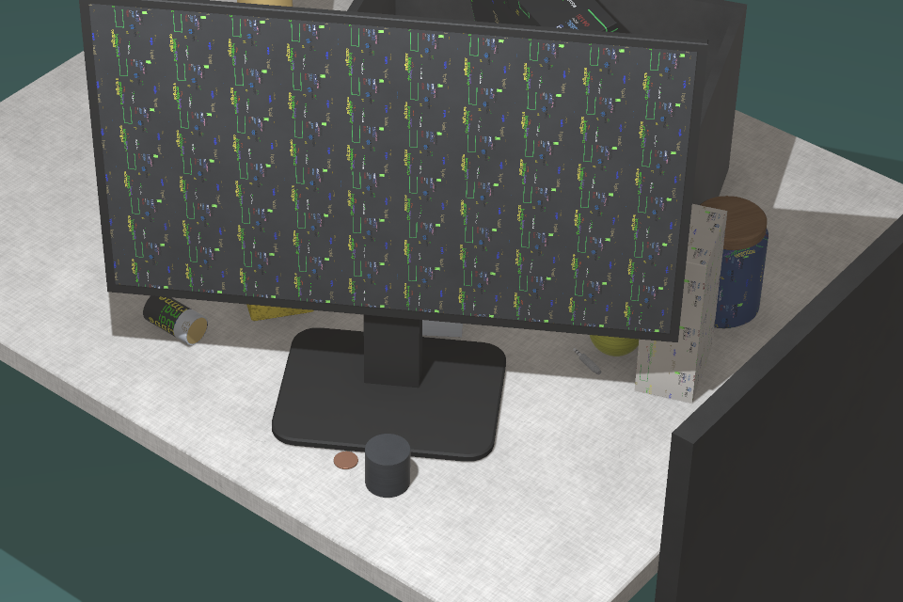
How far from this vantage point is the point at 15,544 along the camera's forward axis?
123.90 inches

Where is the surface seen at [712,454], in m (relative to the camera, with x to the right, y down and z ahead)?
(0.205, 0.121, 1.922)

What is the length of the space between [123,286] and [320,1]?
714 mm

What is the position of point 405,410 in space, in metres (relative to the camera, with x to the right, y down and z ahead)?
(-0.045, 0.108, 2.417)

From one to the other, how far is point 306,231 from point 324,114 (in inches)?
5.54

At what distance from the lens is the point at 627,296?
2322mm

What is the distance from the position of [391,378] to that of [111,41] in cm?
46.3

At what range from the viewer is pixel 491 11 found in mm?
2530

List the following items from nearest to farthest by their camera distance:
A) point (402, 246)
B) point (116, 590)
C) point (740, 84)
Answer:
point (402, 246), point (116, 590), point (740, 84)

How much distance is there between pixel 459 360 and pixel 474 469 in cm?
14.8

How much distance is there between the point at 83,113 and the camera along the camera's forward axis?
2805 mm

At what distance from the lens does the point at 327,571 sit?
3.119 metres

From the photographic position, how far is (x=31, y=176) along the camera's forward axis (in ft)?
8.900

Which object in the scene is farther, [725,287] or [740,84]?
[740,84]

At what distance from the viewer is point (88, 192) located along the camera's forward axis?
2.693 m

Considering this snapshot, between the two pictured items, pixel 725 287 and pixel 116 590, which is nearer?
pixel 725 287

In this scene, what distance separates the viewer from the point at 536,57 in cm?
215.8

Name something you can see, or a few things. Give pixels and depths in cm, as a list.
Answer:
- cylinder (388, 466): 231.0 cm
- monitor (394, 192): 227.4 cm
